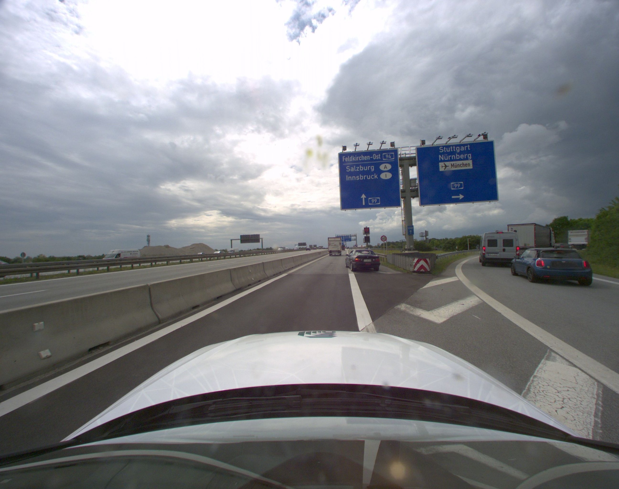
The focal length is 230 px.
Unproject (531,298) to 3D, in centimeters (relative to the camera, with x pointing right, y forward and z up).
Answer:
(617, 657, -156)

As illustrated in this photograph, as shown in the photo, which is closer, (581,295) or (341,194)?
(581,295)

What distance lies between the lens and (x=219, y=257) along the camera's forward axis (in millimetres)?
37738

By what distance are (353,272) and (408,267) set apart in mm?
3173

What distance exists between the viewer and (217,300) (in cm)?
686

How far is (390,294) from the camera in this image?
7.17m

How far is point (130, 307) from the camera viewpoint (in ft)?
14.2

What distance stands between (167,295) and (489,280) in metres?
11.9

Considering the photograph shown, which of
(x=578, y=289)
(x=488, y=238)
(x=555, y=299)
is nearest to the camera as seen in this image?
(x=555, y=299)

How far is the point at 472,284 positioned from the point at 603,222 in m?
23.1

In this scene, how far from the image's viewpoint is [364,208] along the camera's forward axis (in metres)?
22.3

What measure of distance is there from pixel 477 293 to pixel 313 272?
8391 millimetres

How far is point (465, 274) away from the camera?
12149 mm

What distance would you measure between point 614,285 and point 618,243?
47.5 feet

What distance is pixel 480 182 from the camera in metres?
21.3

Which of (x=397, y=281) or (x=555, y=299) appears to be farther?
(x=397, y=281)

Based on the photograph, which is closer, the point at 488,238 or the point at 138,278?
the point at 138,278

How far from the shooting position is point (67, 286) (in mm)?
10445

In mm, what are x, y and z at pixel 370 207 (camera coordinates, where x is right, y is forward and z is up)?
(5473, 22276, 3347)

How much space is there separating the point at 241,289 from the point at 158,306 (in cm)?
362

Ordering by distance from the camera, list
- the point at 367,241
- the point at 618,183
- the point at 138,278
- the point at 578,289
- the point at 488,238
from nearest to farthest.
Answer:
the point at 578,289
the point at 138,278
the point at 488,238
the point at 618,183
the point at 367,241

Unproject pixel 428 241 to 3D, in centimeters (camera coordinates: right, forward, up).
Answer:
(3730, 7519, 54)

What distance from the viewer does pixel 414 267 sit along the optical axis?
1269cm
